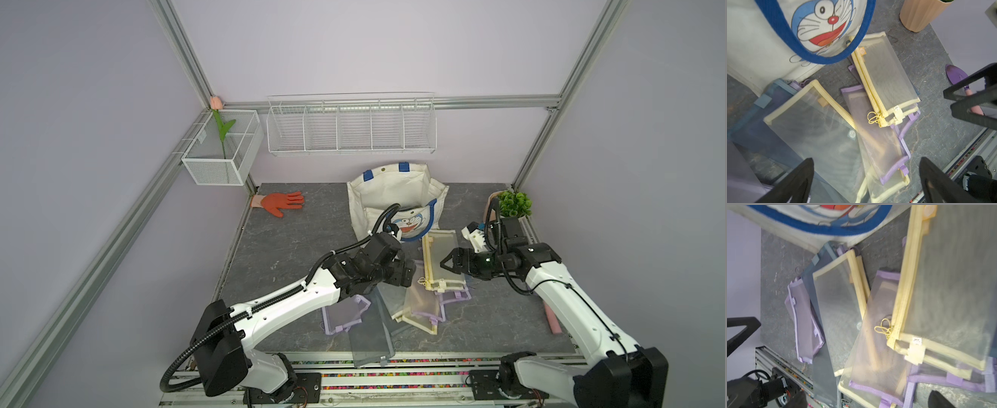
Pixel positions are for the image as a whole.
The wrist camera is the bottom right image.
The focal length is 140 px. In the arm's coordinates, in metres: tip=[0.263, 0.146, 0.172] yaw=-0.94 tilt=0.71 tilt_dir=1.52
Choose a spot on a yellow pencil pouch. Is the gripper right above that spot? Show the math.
Yellow pencil pouch: at (945, 288)
Where the gripper would land: (915, 357)
Error right in the picture ≈ 0.035 m
Error up in the picture ≈ 0.090 m
Picture right, in the arm's axes = (cos(yaw), sin(yaw)) = (cos(-0.94), sin(-0.94)) = (0.590, -0.808)
Picture up, in the arm's axes = (-sin(yaw), cos(yaw)) = (0.808, 0.590)
Move = error right × picture right + error up × picture up = 0.035 × (0.590, -0.808) + 0.090 × (0.808, 0.590) = (0.093, 0.025) m
Goal = tip + move = (0.263, 0.146) + (0.093, 0.025) = (0.356, 0.171) m
Length of the move = √(0.093² + 0.025²) = 0.096 m
Lined up (within 0.02 m)? 0.096 ≥ 0.02, so no
